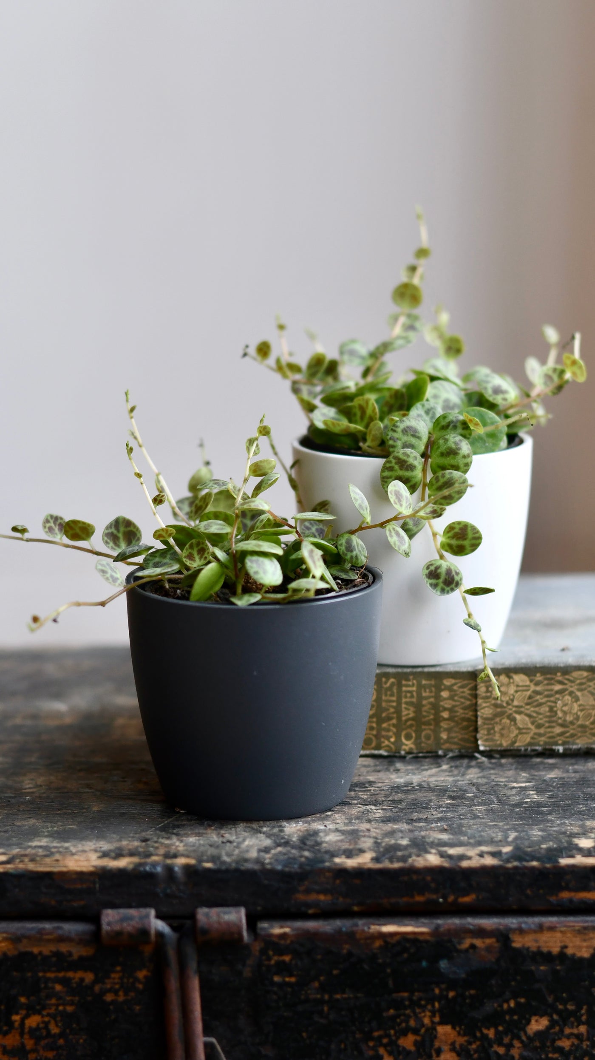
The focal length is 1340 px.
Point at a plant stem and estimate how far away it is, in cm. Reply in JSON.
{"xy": [152, 466], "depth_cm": 39.9}
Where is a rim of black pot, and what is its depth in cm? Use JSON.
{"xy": [262, 606], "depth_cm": 38.8}
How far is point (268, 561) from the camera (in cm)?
38.9
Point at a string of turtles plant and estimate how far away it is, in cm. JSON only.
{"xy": [421, 420], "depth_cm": 43.7}
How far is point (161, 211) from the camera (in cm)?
62.2
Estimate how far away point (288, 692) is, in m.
0.395
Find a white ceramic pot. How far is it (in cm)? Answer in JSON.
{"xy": [403, 579], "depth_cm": 44.7}
